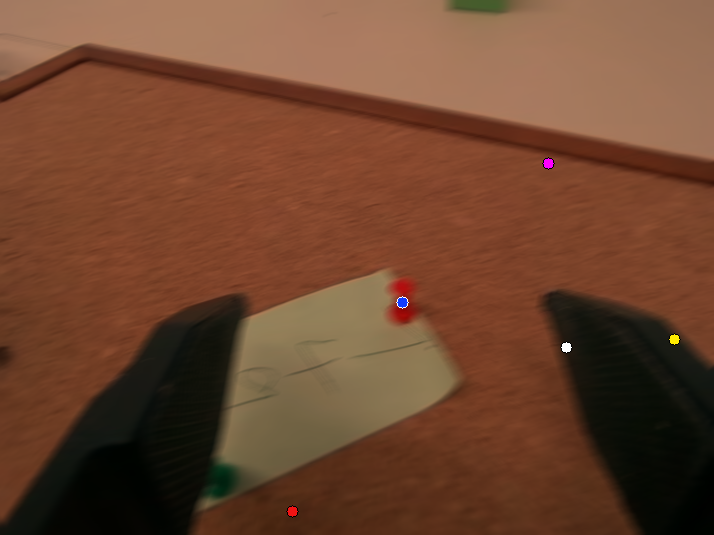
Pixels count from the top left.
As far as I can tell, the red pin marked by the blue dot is 13.5 centimeters from the camera.
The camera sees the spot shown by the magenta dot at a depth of 19.9 centimeters.
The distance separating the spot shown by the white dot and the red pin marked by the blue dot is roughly 5.2 centimeters.
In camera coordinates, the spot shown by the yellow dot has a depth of 7.1 centimeters.
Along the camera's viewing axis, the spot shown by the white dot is 9.4 centimeters out.
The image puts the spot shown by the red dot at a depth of 10.4 centimeters.
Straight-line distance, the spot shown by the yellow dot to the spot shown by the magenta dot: 14.7 centimeters.
